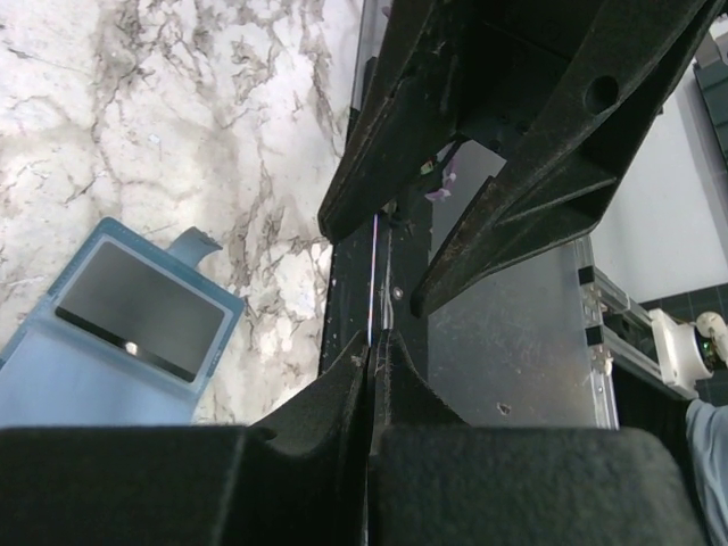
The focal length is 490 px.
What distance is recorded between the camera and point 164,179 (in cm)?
35.1

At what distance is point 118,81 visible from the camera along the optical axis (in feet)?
1.15

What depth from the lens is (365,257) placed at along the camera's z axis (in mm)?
466

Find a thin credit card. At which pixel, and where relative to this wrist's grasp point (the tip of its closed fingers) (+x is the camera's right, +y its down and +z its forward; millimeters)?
[374, 253], offset (8, -39, 325)

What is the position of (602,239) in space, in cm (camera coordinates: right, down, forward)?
(120.6, -17.0, 241.0)

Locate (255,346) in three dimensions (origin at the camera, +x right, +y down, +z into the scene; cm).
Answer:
(-7.7, 5.3, 35.9)

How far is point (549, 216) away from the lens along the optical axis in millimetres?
172

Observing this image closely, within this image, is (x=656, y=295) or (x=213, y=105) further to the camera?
(x=656, y=295)

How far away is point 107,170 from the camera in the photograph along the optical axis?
325mm

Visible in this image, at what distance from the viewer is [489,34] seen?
16.4 centimetres

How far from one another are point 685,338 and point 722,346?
0.211ft

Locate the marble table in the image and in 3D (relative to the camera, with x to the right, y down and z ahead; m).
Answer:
(82, 114), at (-0.178, -0.101, 0.325)

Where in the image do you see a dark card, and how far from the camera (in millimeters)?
(139,309), 302 millimeters

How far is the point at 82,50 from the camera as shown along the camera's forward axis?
0.34m

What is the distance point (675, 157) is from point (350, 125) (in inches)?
94.23

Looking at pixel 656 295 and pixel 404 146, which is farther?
pixel 656 295

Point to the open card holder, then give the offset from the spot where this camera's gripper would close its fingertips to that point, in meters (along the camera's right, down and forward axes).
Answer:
(36,381), offset (-0.162, 0.032, 0.099)

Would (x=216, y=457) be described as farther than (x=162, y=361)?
No

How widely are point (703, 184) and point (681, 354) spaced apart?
5.479ft

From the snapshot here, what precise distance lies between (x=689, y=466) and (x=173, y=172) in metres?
1.13

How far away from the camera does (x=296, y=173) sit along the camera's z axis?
43.9 centimetres
